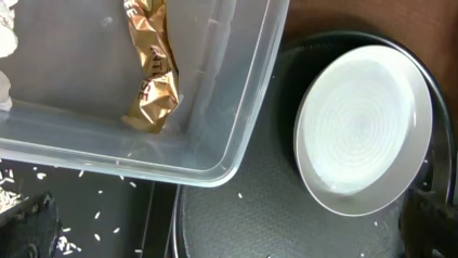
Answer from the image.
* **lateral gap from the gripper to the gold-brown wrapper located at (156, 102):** 0.06 meters to the left.
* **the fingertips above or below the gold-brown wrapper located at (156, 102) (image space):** Below.
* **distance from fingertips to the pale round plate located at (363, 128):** 0.34 meters.
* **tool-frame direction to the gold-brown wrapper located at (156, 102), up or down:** Down.
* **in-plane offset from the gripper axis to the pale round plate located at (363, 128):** 0.15 meters to the right / 0.15 meters down.
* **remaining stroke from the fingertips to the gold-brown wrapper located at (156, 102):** 0.17 meters.
